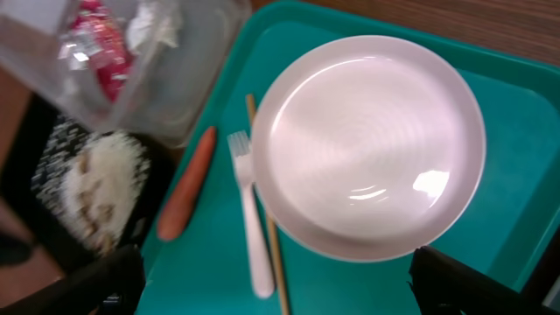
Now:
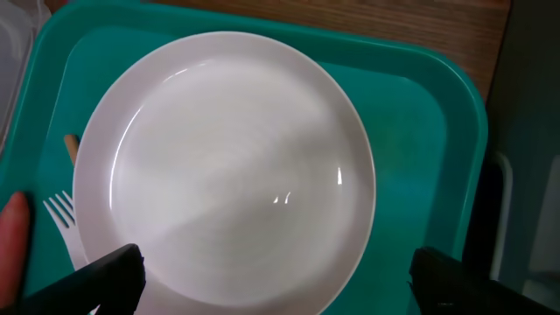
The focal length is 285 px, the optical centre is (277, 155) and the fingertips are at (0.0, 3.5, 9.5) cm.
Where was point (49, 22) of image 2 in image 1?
[255, 15]
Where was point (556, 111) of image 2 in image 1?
out of view
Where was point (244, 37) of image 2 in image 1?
[398, 42]
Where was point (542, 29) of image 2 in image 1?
out of view
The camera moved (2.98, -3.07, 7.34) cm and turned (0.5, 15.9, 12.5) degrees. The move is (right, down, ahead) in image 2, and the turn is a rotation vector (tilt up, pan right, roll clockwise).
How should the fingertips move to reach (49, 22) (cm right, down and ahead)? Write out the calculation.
Same point in image 1: (255, 15)
Lens distortion: small
With the camera's turn undone = (255, 15) rotated by (-0.5, -15.9, -12.5) degrees = (140, 25)
Shift in x = 140 − 49 = 91 px
Pixels from centre = 140 − 277 = -137 px
Depth = (focal length × move right − pixels from centre × move ahead) / shift = (285 × 2.98 − (-137) × 7.34) / 91 = (849.3 − (-1005.58)) / 91 = 1854.88 / 91 = 20.4 cm
Right of the camera ≈ -16.6 cm
Down from the camera ≈ -9.7 cm
From the fingertips = (right, down, depth) − fingertips = (-16.6, -9.7, 20.4) − (0.0, 3.5, 9.5) = (-16.6, -13.2, 10.9) cm
Between the fingers? no
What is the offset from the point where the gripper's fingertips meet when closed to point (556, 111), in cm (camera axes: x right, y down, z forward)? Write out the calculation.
Same point in image 1: out of view, so can't triangulate
Depth by eye ≈ 12.2 cm
Right of the camera ≈ 12.1 cm
Down from the camera ≈ -1.9 cm
From the fingertips = (right, down, depth) − fingertips = (12.1, -1.9, 12.2) − (0.0, 3.5, 9.5) = (12.1, -5.4, 2.7) cm
Between the fingers? no
